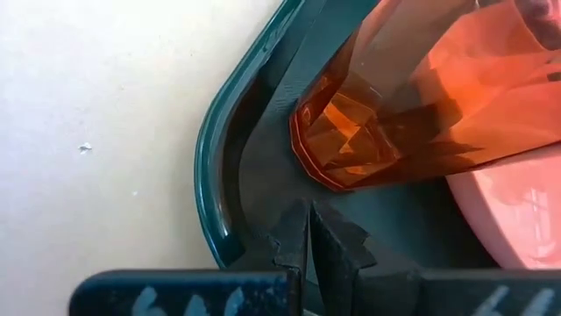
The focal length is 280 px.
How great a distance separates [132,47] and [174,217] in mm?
85

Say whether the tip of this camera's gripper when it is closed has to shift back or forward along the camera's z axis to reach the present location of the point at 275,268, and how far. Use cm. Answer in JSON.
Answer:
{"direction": "back", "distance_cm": 5.2}

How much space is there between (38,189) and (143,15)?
0.316ft

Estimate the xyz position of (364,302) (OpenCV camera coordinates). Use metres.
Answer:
(0.016, 0.027, 0.054)

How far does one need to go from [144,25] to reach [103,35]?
2.0cm

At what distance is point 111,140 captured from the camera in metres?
0.122

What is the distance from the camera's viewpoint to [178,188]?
127 mm

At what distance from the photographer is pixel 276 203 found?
0.443ft

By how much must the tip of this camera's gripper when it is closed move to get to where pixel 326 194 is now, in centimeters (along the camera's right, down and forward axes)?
(1.2, -0.2, 3.5)

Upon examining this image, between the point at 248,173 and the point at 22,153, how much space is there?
8.8 centimetres

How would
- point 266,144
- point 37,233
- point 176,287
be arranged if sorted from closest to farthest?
point 176,287 → point 37,233 → point 266,144

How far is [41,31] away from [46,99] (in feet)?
0.109

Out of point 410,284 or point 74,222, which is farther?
point 74,222

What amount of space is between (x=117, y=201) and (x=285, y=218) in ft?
0.249

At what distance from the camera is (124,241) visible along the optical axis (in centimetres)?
11.3

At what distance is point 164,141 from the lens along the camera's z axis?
0.427 ft

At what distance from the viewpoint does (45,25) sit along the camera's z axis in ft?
0.407

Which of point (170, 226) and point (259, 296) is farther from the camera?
point (170, 226)

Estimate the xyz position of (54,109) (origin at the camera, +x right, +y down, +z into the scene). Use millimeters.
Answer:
(-94, -21, 116)

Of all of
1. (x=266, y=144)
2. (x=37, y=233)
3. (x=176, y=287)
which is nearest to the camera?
(x=176, y=287)

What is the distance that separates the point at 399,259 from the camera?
0.062 metres

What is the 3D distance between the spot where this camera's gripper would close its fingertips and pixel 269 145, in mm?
45

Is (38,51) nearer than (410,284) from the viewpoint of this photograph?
No

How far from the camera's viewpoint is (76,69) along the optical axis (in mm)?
124

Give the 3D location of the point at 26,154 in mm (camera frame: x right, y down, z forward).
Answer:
(-98, -3, 108)

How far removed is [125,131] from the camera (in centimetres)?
12.5
